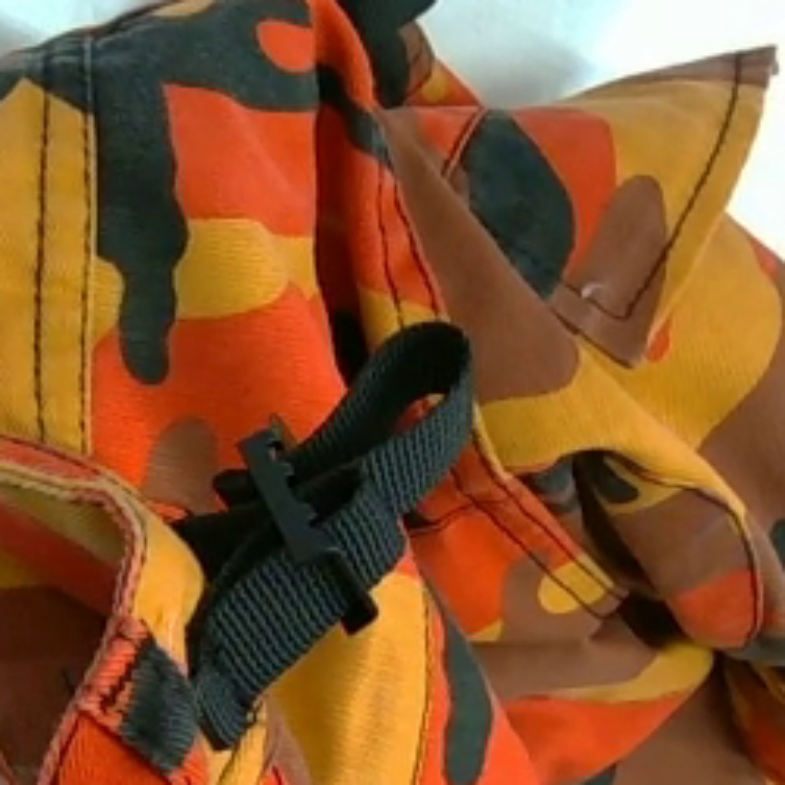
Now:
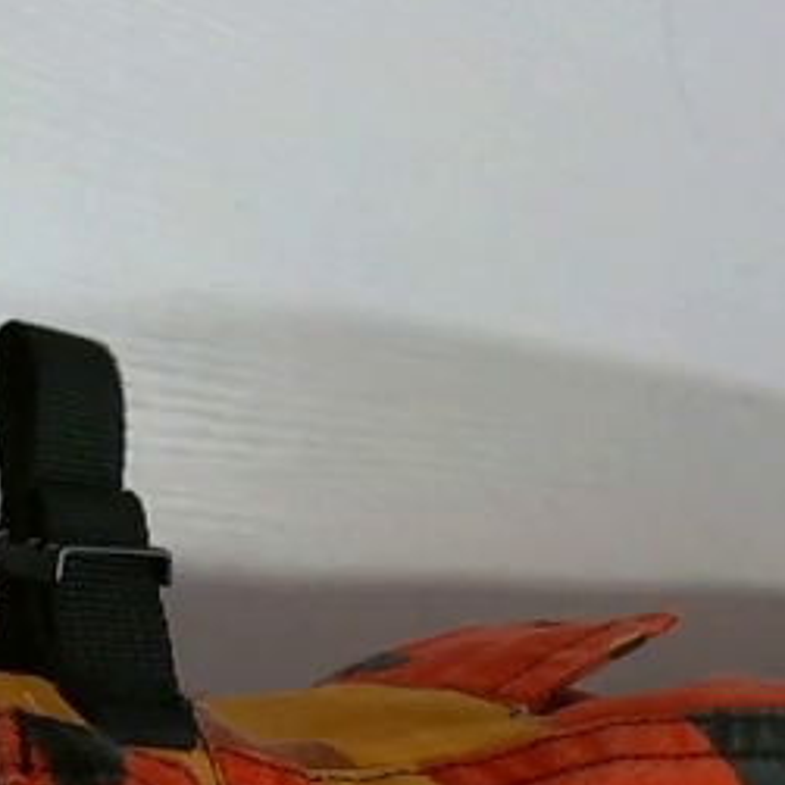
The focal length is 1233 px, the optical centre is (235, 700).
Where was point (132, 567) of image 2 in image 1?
moved
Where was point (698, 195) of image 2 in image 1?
out of view
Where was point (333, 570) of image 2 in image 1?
out of view
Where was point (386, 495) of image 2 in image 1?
out of view
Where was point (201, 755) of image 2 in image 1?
moved
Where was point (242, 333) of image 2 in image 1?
out of view
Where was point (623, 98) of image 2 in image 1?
out of view
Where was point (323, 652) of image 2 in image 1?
out of view
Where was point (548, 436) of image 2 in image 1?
out of view
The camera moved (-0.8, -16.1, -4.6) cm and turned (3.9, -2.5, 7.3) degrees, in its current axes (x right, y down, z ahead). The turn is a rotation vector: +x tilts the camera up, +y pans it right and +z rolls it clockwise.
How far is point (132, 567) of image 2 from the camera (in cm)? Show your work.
Match in image 1: it moved, so can't triangulate
Depth ≈ 15.9 cm
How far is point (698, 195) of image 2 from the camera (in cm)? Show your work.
Match in image 1: out of view, so can't triangulate
Depth ≈ 38.3 cm
